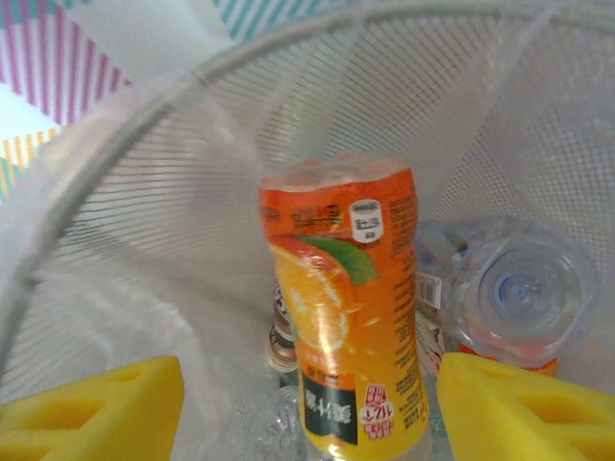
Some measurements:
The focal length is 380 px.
From this vantage point, how far off is the orange juice bottle at pixel (346, 307), in centimetres? Round it.
Answer:
14 cm
Guess how far the surface at (126, 409) is from the lens. [centimetres] Round it.
Answer:
7 cm
Which sits further from the lens, the surface at (444, 173) or the surface at (275, 41)?
Answer:
the surface at (444, 173)
How far into the scene is the surface at (383, 54), counting from the camera, in centimetres? Round it.
Answer:
13 cm
Could you check which is nearer to the camera, the surface at (43, 17) or the surface at (117, 315)?
Answer:
the surface at (117, 315)
Please tell me the depth of the surface at (232, 125) as seen from the camera. [centimetres] Round it.
Answer:
14 cm
